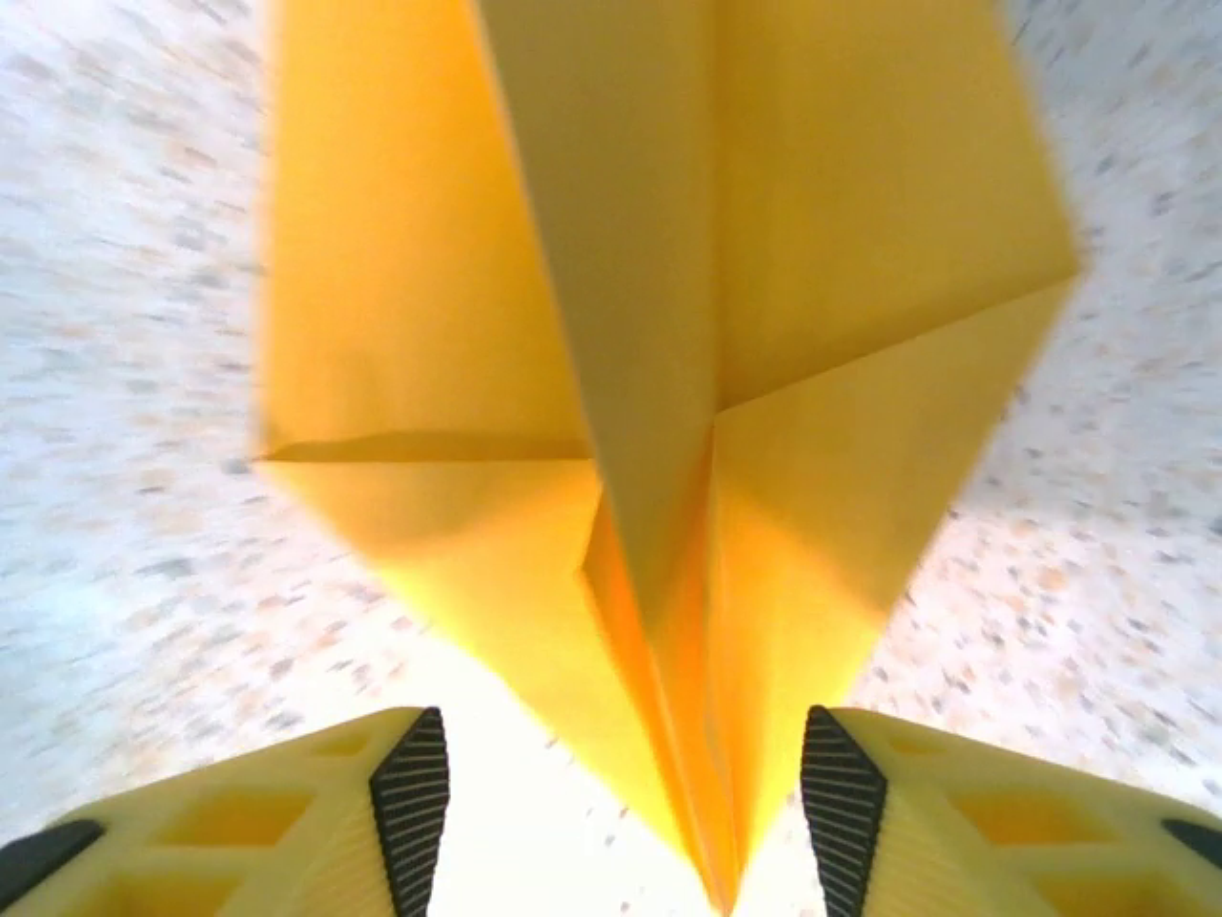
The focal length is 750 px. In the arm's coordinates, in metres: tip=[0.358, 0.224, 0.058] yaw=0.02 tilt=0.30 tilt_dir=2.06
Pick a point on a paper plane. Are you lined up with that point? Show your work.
Paper plane: at (669, 287)
Going straight down, the gripper lands at: (645, 661)
Gap right in the image ≈ 0.004 m
Gap up in the image ≈ 0.056 m
Image right, in the arm's axes = (cos(yaw), sin(yaw)) = (cos(0.02), sin(0.02)) = (1.000, 0.020)
Image up, in the arm's axes = (-sin(yaw), cos(yaw)) = (-0.020, 1.000)
Move = gap right × image right + gap up × image up = 0.004 × (1.000, 0.020) + 0.056 × (-0.020, 1.000) = (0.003, 0.056) m
New position = tip + move = (0.358, 0.224) + (0.003, 0.056) = (0.361, 0.280) m
Length of the move = √(0.003² + 0.056²) = 0.056 m
Lined up (within 0.02 m)? 0.056 ≥ 0.02, so no
